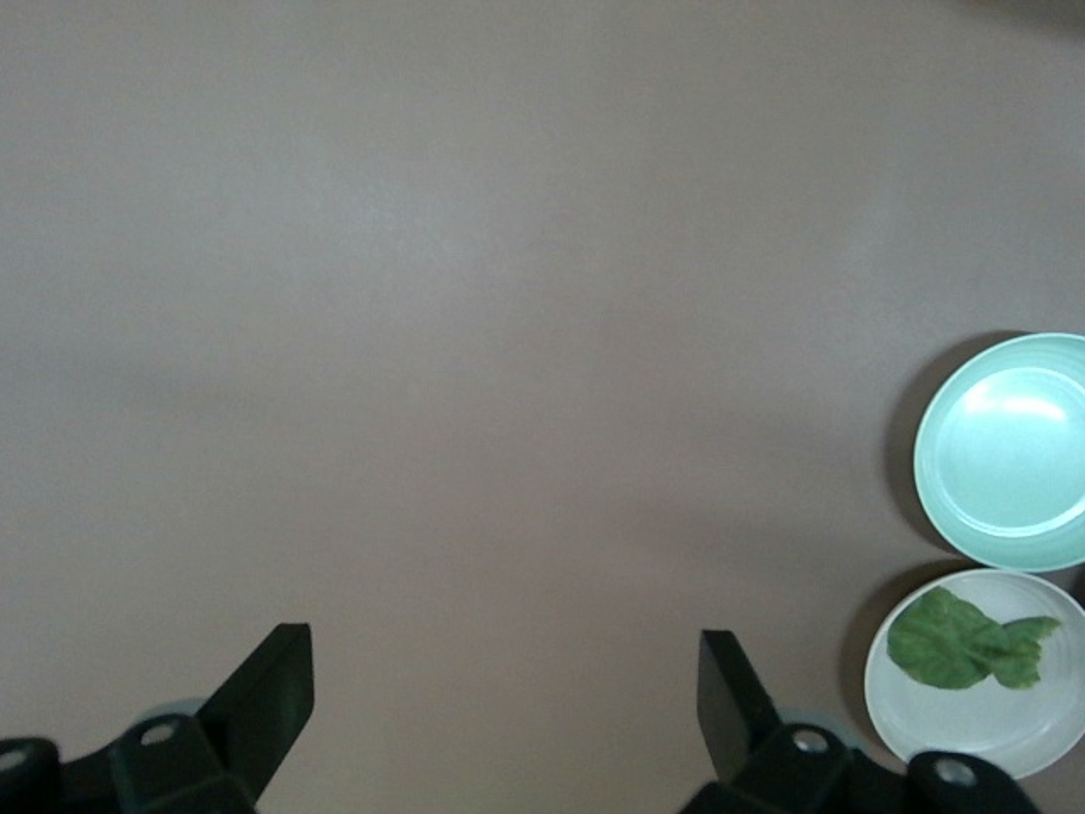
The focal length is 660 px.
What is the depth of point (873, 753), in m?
0.600
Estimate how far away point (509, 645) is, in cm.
60.4
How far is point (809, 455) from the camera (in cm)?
56.5
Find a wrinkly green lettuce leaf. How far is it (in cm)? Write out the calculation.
Position in the image: (946, 643)
Endpoints: (956, 689), (979, 609)
Apparent size = sqrt((979 - 956)^2 + (689 - 609)^2) = 83 px
True size: about 7.4 cm
Distance from the camera = focal length * true size / apparent size = 660 * 7.4 / 83 = 58.8 cm
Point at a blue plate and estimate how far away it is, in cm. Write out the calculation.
Position in the image: (1001, 441)
Endpoints: (999, 345), (999, 567)
Apparent size = 567 - 345 = 222 px
True size: about 18.6 cm
Distance from the camera = focal length * true size / apparent size = 660 * 18.6 / 222 = 55.3 cm
